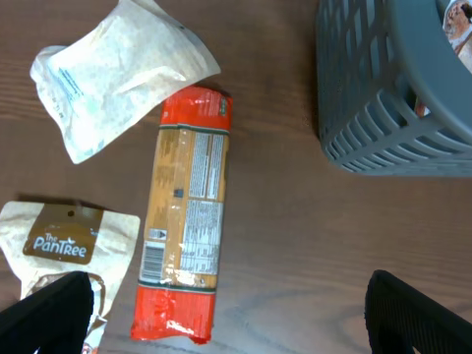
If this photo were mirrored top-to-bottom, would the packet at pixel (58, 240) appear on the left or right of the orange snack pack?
Left

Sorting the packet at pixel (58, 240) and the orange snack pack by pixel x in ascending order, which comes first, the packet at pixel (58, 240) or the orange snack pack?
The packet

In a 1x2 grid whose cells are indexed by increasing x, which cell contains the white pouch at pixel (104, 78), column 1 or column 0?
Column 0

